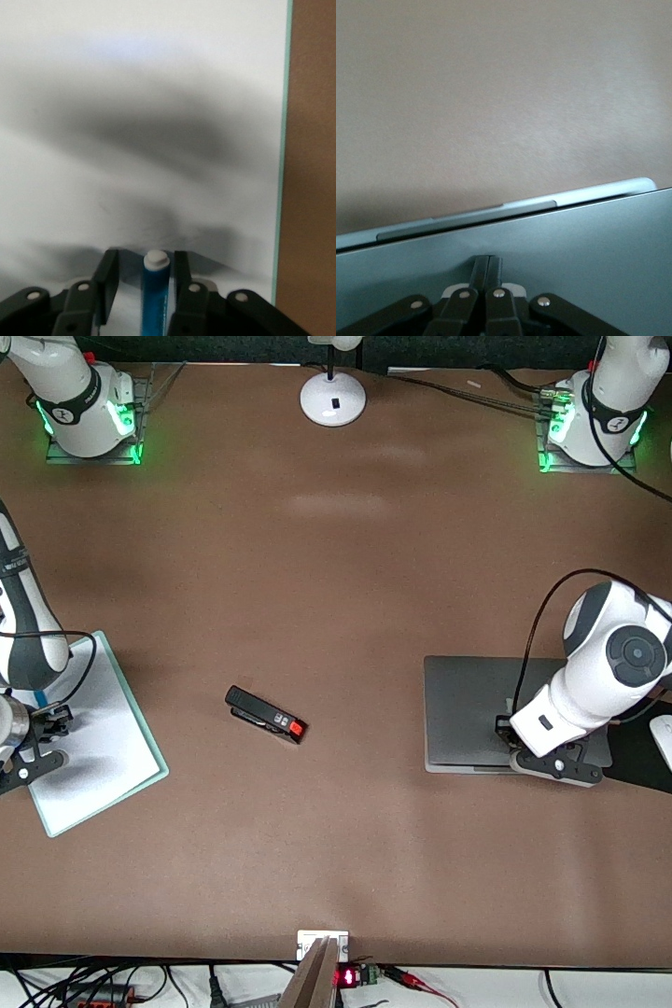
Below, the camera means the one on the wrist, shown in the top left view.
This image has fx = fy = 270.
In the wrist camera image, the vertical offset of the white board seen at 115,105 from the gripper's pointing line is 9.5 centimetres up.
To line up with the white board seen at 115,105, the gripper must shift left.
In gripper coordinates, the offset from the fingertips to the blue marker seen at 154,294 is 0.5 centimetres to the right, 0.8 centimetres down and 1.6 centimetres back.
